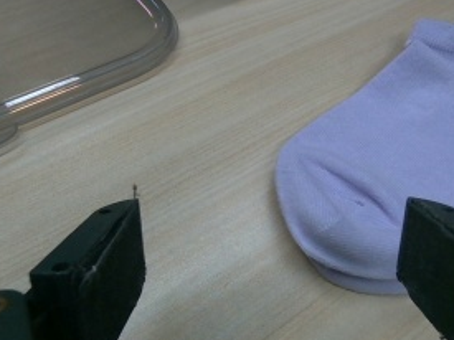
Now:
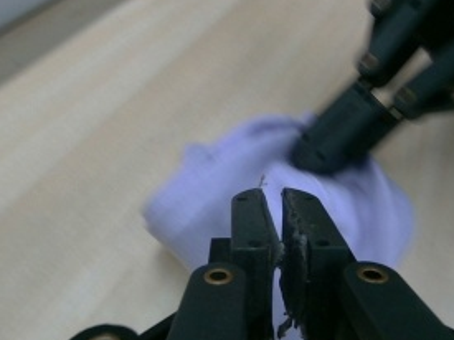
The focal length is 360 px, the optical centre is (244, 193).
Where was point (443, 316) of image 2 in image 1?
out of view
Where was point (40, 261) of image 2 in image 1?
[380, 63]
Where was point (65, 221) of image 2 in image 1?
[394, 48]
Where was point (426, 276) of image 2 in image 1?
out of view
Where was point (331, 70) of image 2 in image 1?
out of view
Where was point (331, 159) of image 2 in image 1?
out of view
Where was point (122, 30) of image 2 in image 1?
out of view
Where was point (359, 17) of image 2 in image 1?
out of view
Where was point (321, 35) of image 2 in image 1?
out of view
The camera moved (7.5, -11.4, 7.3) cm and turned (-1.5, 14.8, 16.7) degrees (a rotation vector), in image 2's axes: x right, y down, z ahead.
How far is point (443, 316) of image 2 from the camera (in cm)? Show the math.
Same point in image 1: out of view, so can't triangulate
Estimated depth ≈ 14.3 cm
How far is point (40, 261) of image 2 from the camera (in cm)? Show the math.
Same point in image 1: (380, 63)
Lens distortion: small
Without the rotation = (380, 63) rotated by (1.5, -14.8, -16.7) degrees = (241, 39)
Disparity in y = 39 − 261 = -222 px
Pixels from centre = 39 − 193 = -154 px
Depth = (focal length × move down − pixels from centre × move ahead) / disparity = (360 × (-11.4) − (-154) × 7.3) / (-222) = (-4104 − (-1124.2)) / (-222) = -2979.8 / (-222) = 13.4 cm
